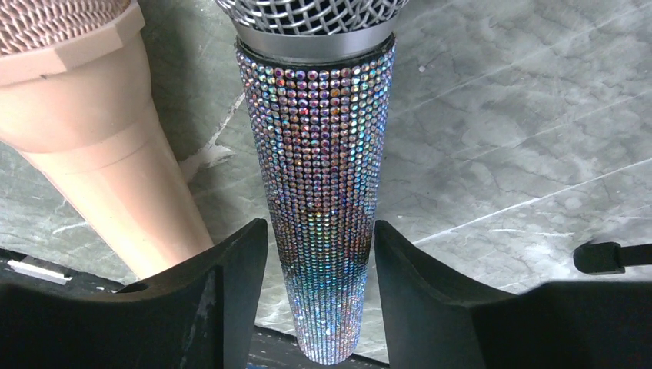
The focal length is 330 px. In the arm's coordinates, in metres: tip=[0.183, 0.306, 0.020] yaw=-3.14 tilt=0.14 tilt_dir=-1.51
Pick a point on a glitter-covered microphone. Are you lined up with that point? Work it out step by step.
Glitter-covered microphone: at (315, 45)
Where the gripper would land: (319, 224)
Gap right in the image ≈ 0.003 m
Gap up in the image ≈ 0.087 m
Image right, in the arm's axes = (cos(yaw), sin(yaw)) = (cos(-3.14), sin(-3.14)) = (-1.000, -0.002)
Image up, in the arm's axes = (-sin(yaw), cos(yaw)) = (0.002, -1.000)
Move = gap right · image right + gap up · image up = 0.003 · (-1.000, -0.002) + 0.087 · (0.002, -1.000) = (-0.003, -0.087) m
Target = tip + move = (0.183, 0.306) + (-0.003, -0.087) = (0.180, 0.219) m
Length of the move = √((-0.003)² + (-0.087)²) = 0.087 m
Lined up (within 0.02 m)? 0.087 ≥ 0.02, so no
